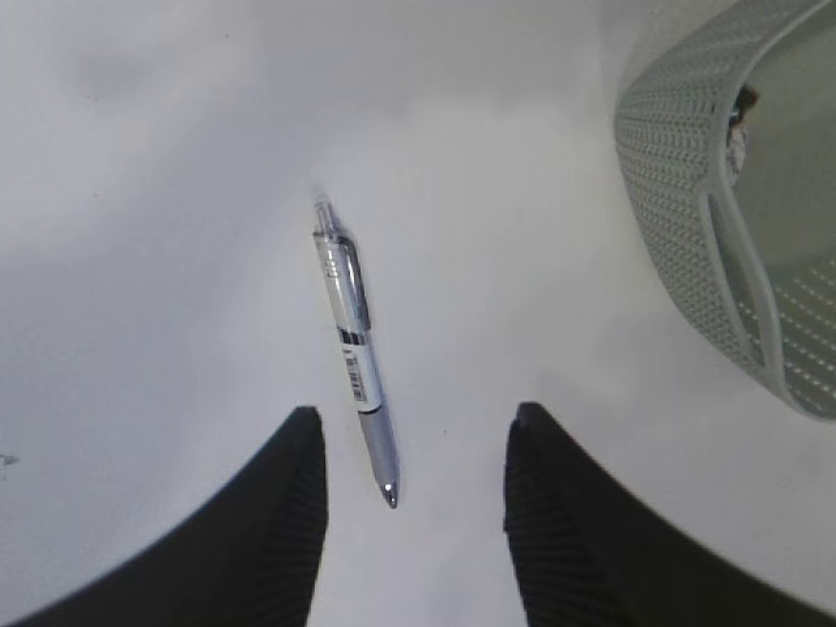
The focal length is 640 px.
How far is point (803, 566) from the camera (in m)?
0.39
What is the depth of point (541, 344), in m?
0.31
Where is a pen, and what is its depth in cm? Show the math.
Pixel: (355, 346)
Endpoints: (324, 198), (398, 494)
Apparent span = √((398 − 324)² + (494 − 198)²) = 305 px
Physical span ≈ 14.5 cm
Depth = focal length × physical span / apparent span = 640 × 14.5 / 305 = 30.4 cm
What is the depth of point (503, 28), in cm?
26.4
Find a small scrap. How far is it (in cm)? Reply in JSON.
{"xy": [737, 156], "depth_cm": 28.8}
